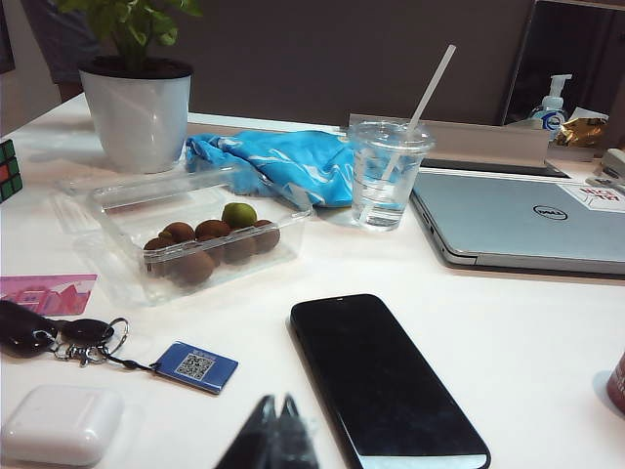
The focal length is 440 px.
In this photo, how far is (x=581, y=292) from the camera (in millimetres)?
439

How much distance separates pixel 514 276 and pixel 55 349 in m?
0.407

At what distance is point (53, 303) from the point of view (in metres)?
0.345

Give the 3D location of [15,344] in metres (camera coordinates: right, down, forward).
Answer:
(-0.202, 0.072, 0.294)

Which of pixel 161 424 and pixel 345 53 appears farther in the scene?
pixel 345 53

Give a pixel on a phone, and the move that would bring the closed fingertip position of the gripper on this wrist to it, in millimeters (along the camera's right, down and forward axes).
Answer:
(386, 382), offset (53, 61, 203)

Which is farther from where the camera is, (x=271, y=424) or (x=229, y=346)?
(x=229, y=346)

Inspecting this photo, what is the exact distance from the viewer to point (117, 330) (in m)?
0.325

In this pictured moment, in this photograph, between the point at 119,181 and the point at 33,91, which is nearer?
the point at 119,181

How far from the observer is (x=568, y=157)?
84.7cm

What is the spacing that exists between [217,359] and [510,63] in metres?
0.720

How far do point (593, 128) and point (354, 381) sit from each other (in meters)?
0.806

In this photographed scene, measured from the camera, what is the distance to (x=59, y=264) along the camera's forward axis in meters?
0.390

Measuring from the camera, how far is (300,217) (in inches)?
15.99

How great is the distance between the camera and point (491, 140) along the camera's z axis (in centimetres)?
79.8

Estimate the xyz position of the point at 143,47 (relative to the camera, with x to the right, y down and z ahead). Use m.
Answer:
(-0.211, -0.223, 0.529)

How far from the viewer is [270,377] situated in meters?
0.303

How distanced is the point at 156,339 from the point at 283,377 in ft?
0.323
